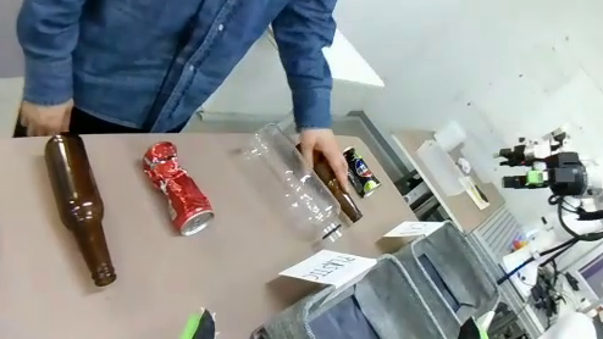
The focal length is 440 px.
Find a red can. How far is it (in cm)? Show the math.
Pixel: (177, 188)
Opposite edges: (154, 144), (199, 229)
Size in pixels = √((199 - 154)² + (229 - 144)²) = 96 px
Real size ≈ 13.7 cm
Distance from the camera = focal length · real size / size in pixels = 440 · 13.7 / 96 = 62.8 cm
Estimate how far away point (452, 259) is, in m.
1.016
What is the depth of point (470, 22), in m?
3.245
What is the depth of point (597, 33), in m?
2.643
